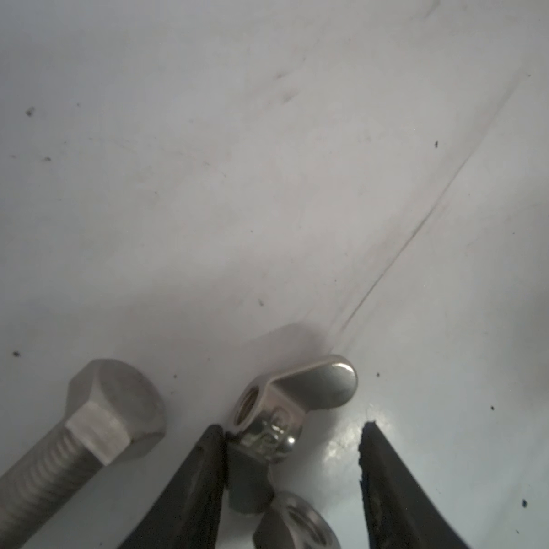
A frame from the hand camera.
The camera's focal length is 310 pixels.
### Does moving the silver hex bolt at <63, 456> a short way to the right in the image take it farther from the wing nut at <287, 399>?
no

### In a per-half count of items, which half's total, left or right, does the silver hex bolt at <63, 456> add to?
left

